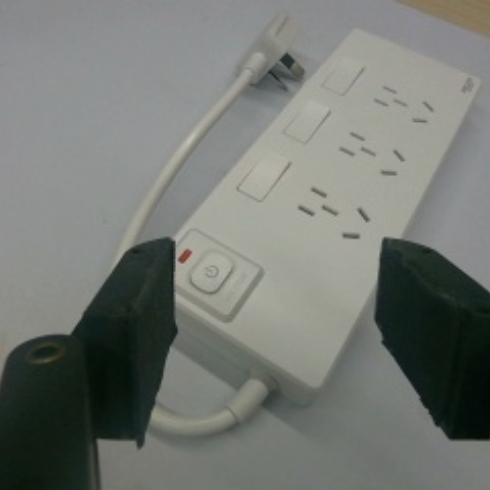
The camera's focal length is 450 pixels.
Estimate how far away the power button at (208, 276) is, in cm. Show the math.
True size ≈ 1.8 cm
Edge pixels: (198, 289), (223, 257)
Apparent size = √((223 - 198)² + (289 - 257)²) = 41 px
Depth = focal length × true size / apparent size = 450 × 1.8 / 41 = 19.8 cm
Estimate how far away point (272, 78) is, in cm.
28.8
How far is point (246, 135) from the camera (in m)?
0.262
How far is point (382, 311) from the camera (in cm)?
10.0
